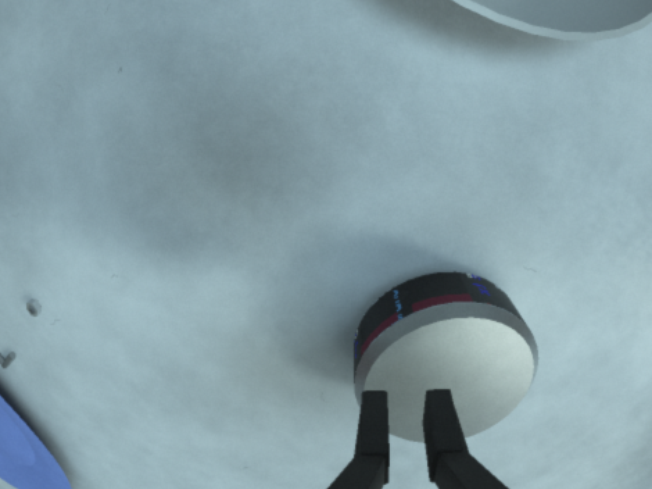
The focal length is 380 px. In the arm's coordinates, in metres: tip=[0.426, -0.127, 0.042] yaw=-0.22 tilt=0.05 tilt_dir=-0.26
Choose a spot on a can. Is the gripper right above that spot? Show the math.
Can: at (444, 350)
Where the gripper would land: (398, 360)
Offset right in the picture ~ 0.019 m
Offset up in the picture ~ 0.004 m
Picture right, in the arm's axes = (cos(yaw), sin(yaw)) = (cos(-0.22), sin(-0.22)) = (0.976, -0.218)
Picture up, in the arm's axes = (-sin(yaw), cos(yaw)) = (0.218, 0.976)
Move = offset right * picture right + offset up * picture up = 0.019 * (0.976, -0.218) + 0.004 * (0.218, 0.976) = (0.019, 0.000) m
Target = tip + move = (0.426, -0.127) + (0.019, 0.000) = (0.445, -0.127) m
Distance to move = sqrt(0.019**2 + 0.000**2) = 0.019 m
Lined up (within 0.02 m)? 0.019 < 0.02, so yes
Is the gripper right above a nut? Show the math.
Nut: at (33, 307)
Where the gripper would land: (398, 360)
Offset right in the picture ~ -0.213 m
Offset up in the picture ~ 0.008 m
Picture right, in the arm's axes = (cos(yaw), sin(yaw)) = (cos(-0.22), sin(-0.22)) = (0.976, -0.218)
Picture up, in the arm's axes = (-sin(yaw), cos(yaw)) = (0.218, 0.976)
Move = offset right * picture right + offset up * picture up = -0.213 * (0.976, -0.218) + 0.008 * (0.218, 0.976) = (-0.206, 0.054) m
Target = tip + move = (0.426, -0.127) + (-0.206, 0.054) = (0.220, -0.073) m
Distance to move = sqrt((-0.206)**2 + 0.054**2) = 0.213 m
Lined up (within 0.02 m)? 0.213 >= 0.02, so no
